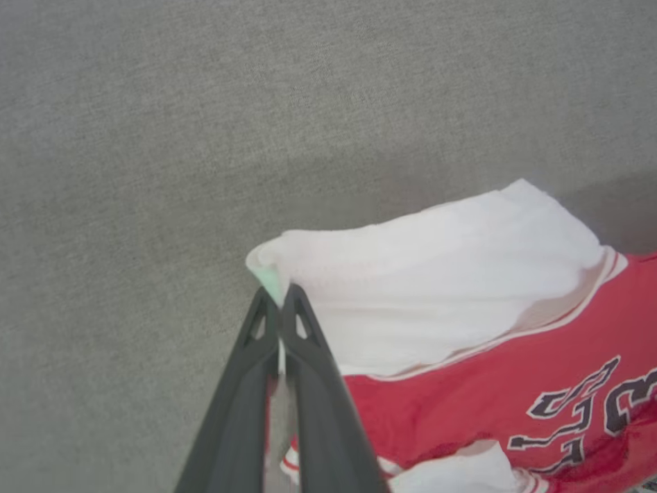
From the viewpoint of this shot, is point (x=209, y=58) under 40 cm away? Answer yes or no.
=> yes
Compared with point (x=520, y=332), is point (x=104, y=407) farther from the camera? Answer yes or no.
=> no
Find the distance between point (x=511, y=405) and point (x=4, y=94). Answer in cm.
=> 36.7
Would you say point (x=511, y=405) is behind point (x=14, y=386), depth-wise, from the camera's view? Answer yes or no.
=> yes
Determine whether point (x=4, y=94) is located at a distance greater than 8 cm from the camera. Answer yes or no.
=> yes
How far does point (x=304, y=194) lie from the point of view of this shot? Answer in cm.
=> 20.8
